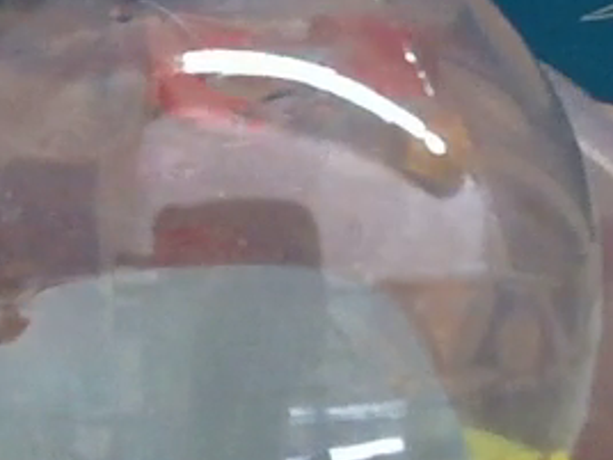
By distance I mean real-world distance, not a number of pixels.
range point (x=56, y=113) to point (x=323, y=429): 2.8 cm
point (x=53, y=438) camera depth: 5.5 cm
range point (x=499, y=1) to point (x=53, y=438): 42.1 cm
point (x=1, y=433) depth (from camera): 5.5 cm
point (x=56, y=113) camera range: 6.1 cm
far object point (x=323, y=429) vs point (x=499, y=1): point (x=499, y=1)
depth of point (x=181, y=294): 5.9 cm
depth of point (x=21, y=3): 6.5 cm
